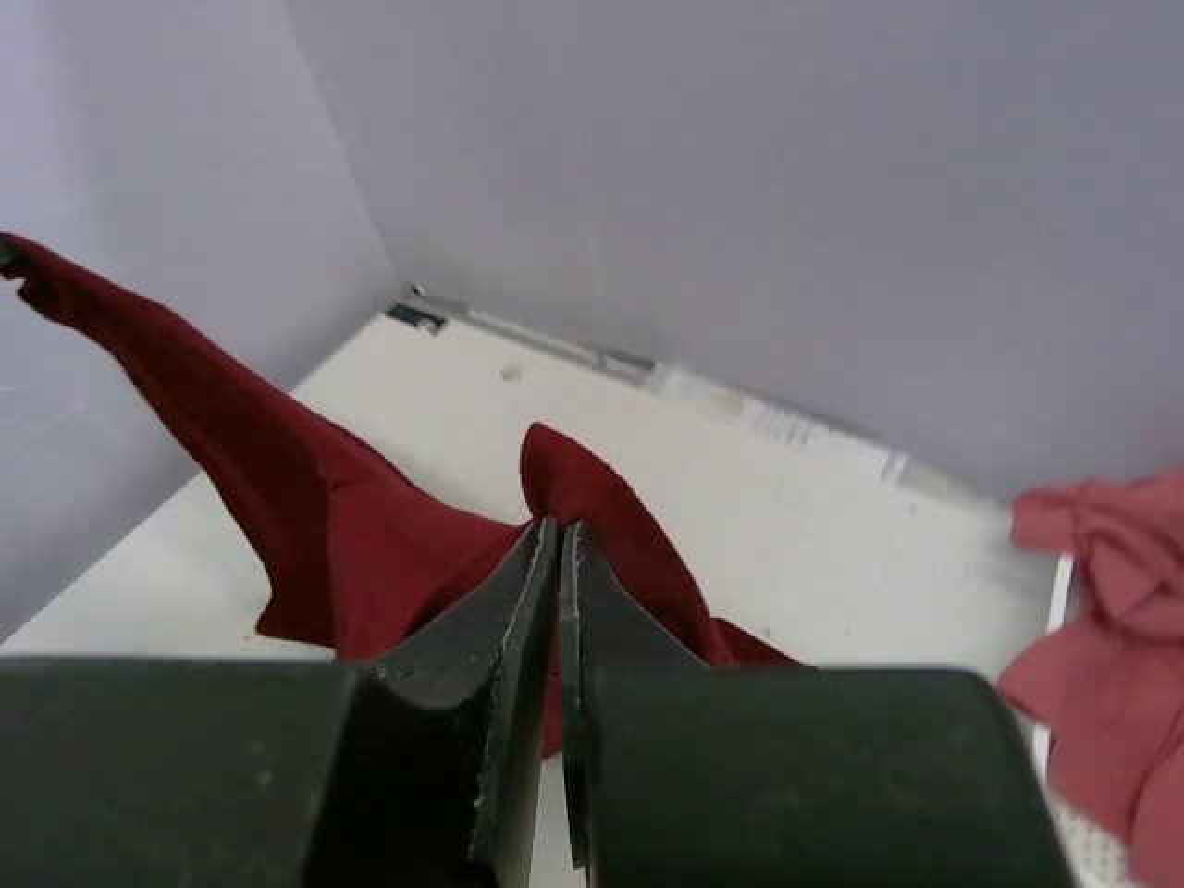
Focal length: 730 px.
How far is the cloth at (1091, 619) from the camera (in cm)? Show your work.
Real size ≈ 25.8 cm
Edge pixels: (1091, 480), (1091, 818)
Size in pixels = 818 − 480 = 338 px
Distance = focal length × real size / size in pixels = 730 × 25.8 / 338 = 55.7 cm
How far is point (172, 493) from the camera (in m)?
0.949
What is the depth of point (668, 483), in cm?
79.8
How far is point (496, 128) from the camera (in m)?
0.793
